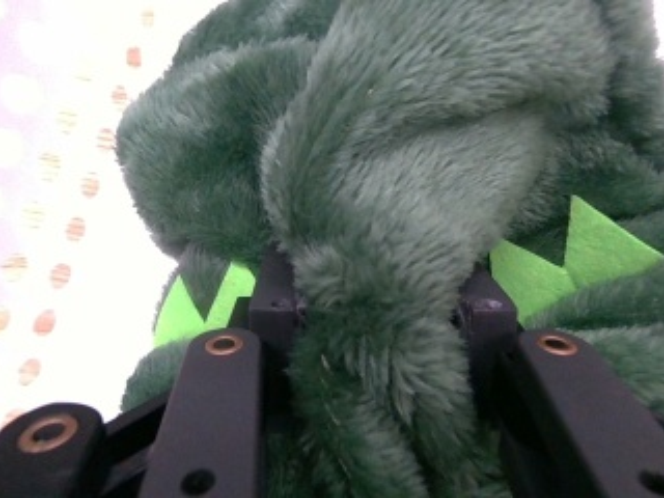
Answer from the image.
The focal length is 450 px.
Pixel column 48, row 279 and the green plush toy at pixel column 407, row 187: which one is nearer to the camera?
the green plush toy at pixel column 407, row 187
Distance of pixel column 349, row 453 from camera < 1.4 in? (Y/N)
N
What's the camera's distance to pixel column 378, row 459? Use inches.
around 2.8 in
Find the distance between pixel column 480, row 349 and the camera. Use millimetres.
around 78 mm
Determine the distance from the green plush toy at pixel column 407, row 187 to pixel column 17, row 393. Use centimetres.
around 16.5 cm
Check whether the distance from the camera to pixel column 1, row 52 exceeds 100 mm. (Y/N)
Y
